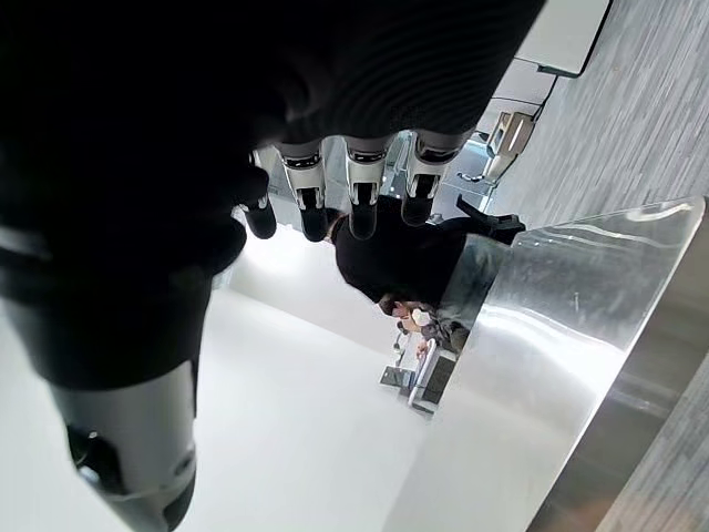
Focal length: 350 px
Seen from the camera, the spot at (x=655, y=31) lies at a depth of 64.1 inches.
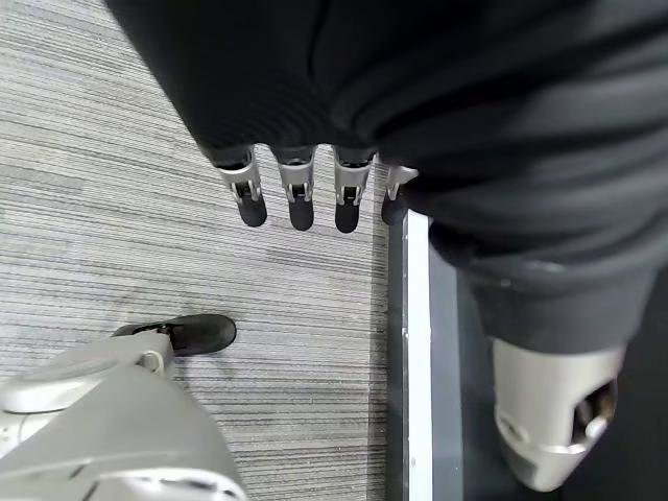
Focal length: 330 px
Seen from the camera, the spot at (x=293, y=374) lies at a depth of 23.6 inches.
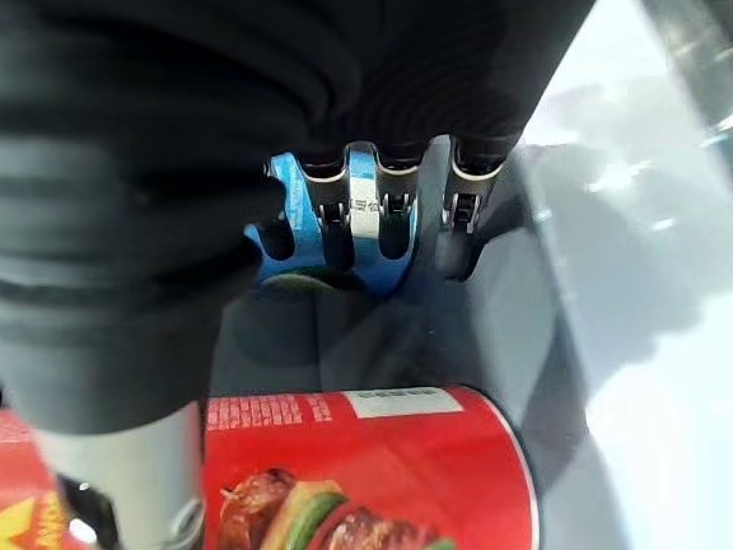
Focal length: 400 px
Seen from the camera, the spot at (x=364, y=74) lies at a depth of 2.6 inches.
